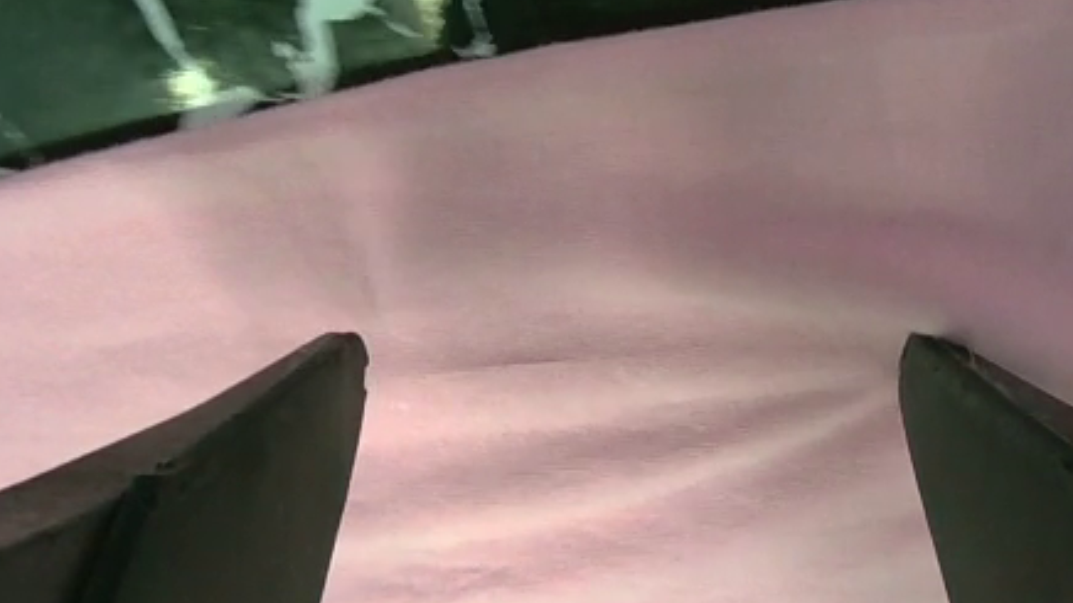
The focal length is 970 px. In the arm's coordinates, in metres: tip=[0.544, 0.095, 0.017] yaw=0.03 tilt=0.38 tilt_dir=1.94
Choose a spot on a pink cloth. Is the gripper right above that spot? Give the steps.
Pink cloth: at (638, 267)
Going straight down, the gripper lands at: (633, 333)
Gap right in the picture ~ 0.001 m
Gap up in the picture ~ 0.012 m
Picture right, in the arm's axes = (cos(yaw), sin(yaw)) = (cos(0.03), sin(0.03)) = (1.000, 0.030)
Picture up, in the arm's axes = (-sin(yaw), cos(yaw)) = (-0.030, 1.000)
Move = gap right * picture right + gap up * picture up = 0.001 * (1.000, 0.030) + 0.012 * (-0.030, 1.000) = (0.001, 0.012) m
New position = tip + move = (0.544, 0.095) + (0.001, 0.012) = (0.545, 0.107) m
Length of the move = sqrt(0.001**2 + 0.012**2) = 0.012 m
Lined up (within 0.02 m)? 0.012 < 0.02, so yes
